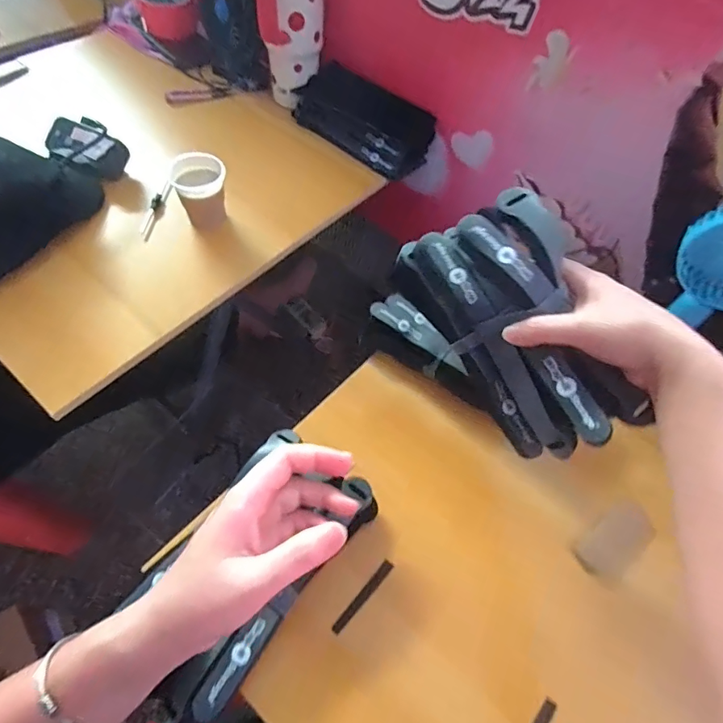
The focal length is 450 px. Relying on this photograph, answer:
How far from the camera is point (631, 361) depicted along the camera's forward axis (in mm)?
298

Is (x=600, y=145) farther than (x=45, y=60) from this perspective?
No

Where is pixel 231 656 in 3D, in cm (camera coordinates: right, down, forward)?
(-9.6, 21.8, 33.5)

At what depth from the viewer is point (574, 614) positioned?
467 mm

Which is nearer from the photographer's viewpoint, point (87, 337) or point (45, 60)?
point (87, 337)

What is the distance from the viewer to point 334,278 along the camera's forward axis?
3.667 feet

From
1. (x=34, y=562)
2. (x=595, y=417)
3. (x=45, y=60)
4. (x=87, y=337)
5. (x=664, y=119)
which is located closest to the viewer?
(x=595, y=417)

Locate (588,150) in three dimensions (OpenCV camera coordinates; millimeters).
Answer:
(281, -261, 562)

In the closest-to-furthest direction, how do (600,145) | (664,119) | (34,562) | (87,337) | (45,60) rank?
(664,119) → (600,145) → (87,337) → (45,60) → (34,562)

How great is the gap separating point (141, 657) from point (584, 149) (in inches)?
25.98

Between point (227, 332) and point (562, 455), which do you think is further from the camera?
point (227, 332)

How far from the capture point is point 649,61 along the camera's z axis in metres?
0.479

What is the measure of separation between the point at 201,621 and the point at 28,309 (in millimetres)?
484

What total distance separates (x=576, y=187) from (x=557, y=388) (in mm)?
391

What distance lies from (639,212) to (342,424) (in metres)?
0.453

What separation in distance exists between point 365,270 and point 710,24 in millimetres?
774

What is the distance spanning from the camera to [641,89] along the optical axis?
0.495 meters

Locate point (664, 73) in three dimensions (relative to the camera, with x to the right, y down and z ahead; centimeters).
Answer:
(31.6, -30.1, 47.4)

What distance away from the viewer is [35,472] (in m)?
0.943

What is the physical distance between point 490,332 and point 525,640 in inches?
14.06

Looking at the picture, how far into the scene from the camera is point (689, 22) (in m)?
0.444

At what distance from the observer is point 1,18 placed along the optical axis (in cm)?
103.2

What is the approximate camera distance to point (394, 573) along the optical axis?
568mm
